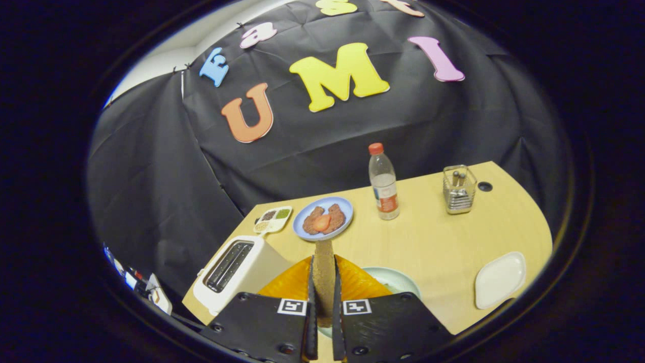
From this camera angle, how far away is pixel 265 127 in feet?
2.426

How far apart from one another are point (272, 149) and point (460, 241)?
855mm

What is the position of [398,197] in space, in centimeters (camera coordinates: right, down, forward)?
(25.3, 6.1, 50.1)

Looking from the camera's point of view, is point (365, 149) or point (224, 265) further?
point (365, 149)

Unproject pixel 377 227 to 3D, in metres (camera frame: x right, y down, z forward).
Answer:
(0.151, 0.144, 0.418)

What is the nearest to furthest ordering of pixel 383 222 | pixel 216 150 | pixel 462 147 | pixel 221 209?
pixel 383 222 < pixel 462 147 < pixel 216 150 < pixel 221 209

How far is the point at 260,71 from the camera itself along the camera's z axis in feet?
1.936

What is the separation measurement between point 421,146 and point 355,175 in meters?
0.346

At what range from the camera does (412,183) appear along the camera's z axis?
21.61 inches

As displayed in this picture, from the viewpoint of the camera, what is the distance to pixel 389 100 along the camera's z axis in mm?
551

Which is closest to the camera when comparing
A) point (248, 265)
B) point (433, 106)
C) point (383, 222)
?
point (248, 265)

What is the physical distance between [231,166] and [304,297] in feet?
3.152

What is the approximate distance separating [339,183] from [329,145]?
0.709 ft

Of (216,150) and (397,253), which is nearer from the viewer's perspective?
(397,253)

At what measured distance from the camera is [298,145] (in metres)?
0.750

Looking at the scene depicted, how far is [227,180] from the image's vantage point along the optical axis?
2.994 feet

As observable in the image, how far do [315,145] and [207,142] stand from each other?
68.9 centimetres

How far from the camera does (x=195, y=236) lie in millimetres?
694

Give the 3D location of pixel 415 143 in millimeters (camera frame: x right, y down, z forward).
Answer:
(397, -190, 604)

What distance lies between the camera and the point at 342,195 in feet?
2.077

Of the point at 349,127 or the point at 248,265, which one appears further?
the point at 349,127

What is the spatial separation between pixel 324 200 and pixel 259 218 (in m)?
0.328

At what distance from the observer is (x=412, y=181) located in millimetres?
557
